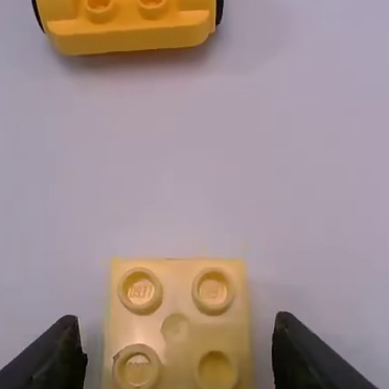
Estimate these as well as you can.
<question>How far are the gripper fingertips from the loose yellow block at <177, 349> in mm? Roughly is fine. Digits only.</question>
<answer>11</answer>
